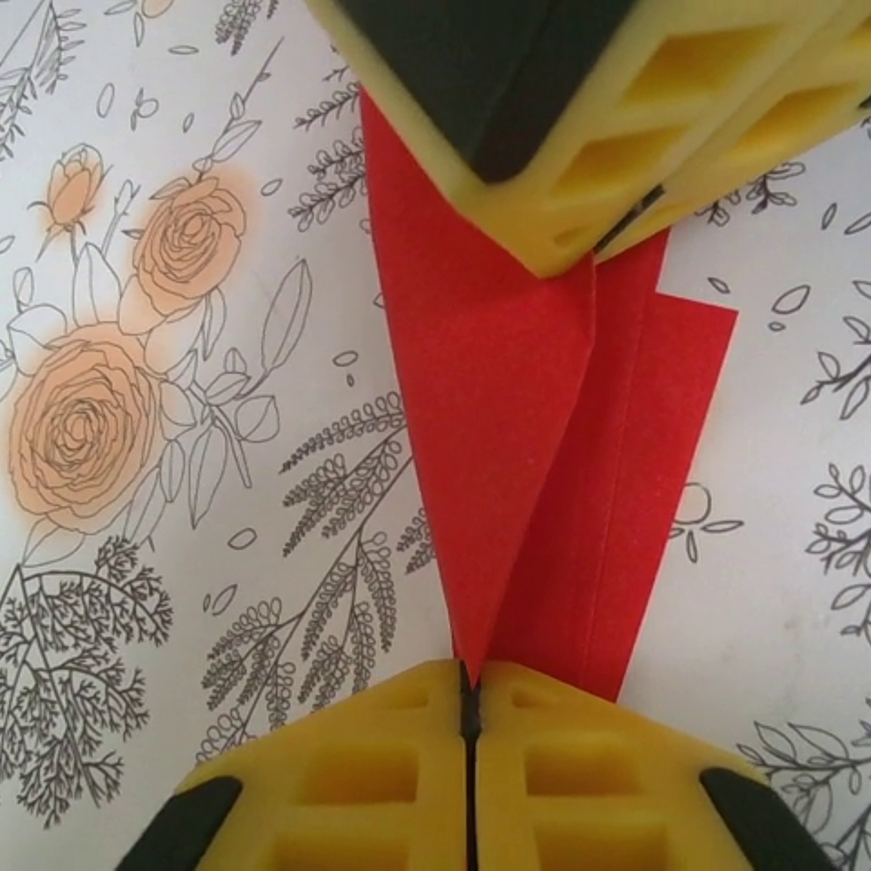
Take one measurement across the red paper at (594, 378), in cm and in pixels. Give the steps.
True size ≈ 4.4 cm
Opposite edges: (408, 412), (722, 355)
Size in the image = √((722 - 408)² + (412 - 355)²) = 319 px
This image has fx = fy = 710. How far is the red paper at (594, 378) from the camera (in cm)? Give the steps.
Depth = focal length · true size / size in the image = 710 · 4.4 / 319 = 9.8 cm
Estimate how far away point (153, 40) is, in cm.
15.5
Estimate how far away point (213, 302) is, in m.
0.132
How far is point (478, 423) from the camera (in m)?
0.096
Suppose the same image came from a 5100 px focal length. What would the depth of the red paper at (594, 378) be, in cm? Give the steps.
Depth = focal length · true size / size in the image = 5100 · 4.4 / 319 = 70.3 cm
